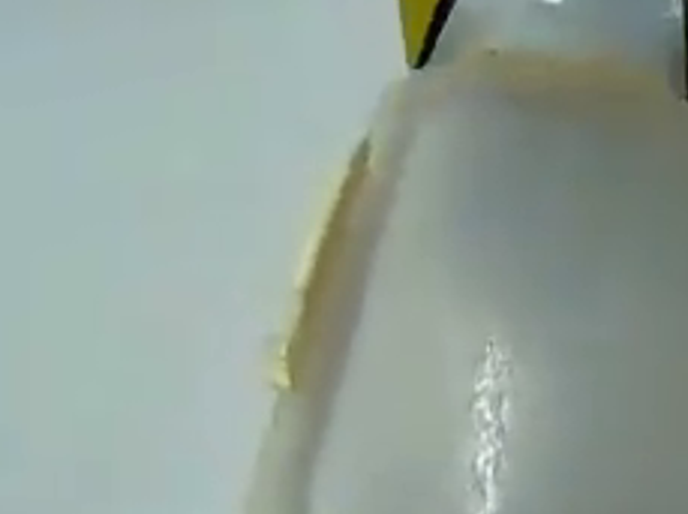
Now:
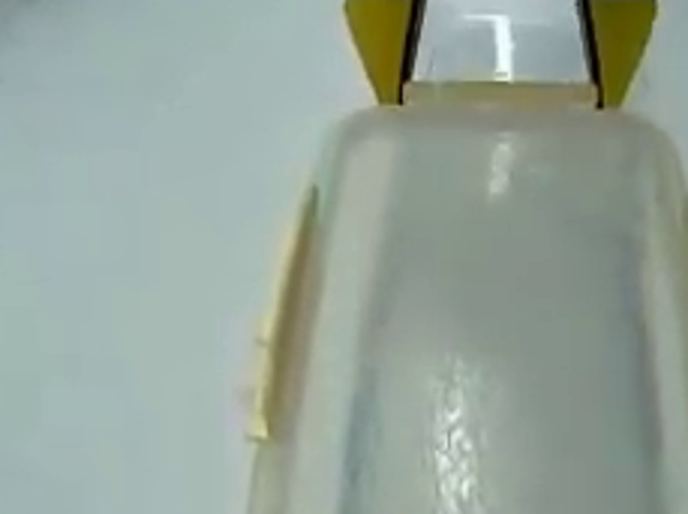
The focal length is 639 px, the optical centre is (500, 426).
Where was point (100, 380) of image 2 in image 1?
[71, 173]
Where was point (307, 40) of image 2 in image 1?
out of view
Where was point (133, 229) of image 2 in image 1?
[141, 48]
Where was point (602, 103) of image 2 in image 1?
moved
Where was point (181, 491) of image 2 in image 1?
[128, 272]
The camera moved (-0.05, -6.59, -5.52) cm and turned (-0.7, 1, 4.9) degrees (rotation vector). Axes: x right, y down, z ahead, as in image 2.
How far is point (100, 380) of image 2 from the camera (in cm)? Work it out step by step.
Match in image 1: (71, 173)
Lens distortion: too large to triangulate
Depth by eye ≈ 24.6 cm
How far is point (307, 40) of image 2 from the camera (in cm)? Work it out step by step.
Match in image 1: out of view, so can't triangulate
Depth by eye ≈ 33.4 cm
